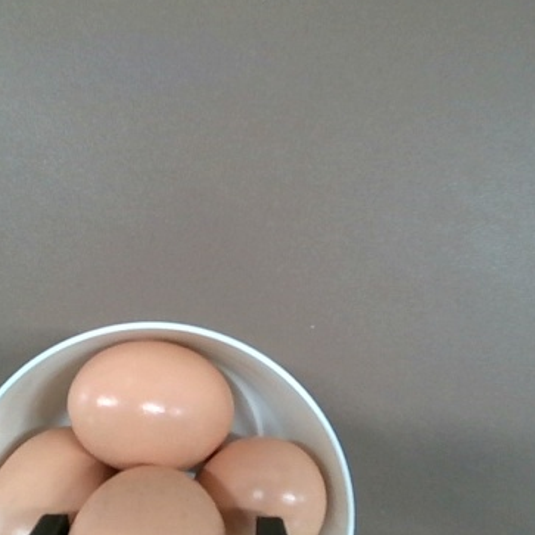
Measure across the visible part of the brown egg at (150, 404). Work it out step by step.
True span ≈ 4.8 cm
Edge pixels: (68, 404), (233, 404)
Span in the image = 233 - 68 = 165 px
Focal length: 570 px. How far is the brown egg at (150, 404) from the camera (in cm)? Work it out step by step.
Depth = focal length × true span / span in the image = 570 × 4.8 / 165 = 16.6 cm
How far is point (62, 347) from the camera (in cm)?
15.9
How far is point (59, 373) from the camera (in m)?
0.175
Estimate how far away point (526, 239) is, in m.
0.211
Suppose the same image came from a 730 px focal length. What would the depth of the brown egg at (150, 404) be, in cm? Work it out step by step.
Depth = focal length × true span / span in the image = 730 × 4.8 / 165 = 21.2 cm
